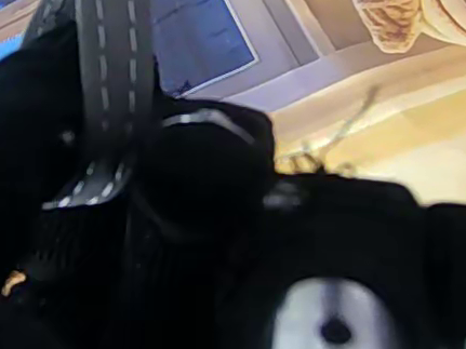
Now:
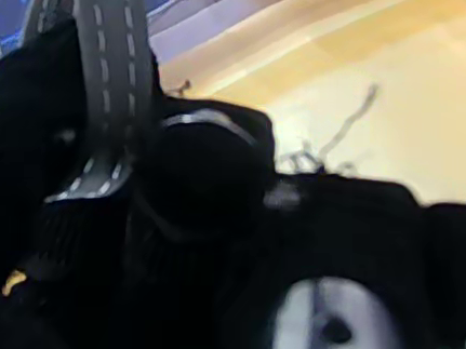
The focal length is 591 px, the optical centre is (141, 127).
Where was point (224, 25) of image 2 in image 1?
[308, 90]
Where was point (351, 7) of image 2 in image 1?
[445, 80]
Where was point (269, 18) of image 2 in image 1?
[355, 86]
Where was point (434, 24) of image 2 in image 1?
out of view
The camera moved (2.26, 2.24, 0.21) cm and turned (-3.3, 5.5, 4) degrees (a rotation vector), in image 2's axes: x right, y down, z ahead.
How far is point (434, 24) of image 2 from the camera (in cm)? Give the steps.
In image 1: out of view, so can't triangulate
Depth by eye ≈ 57.4 cm
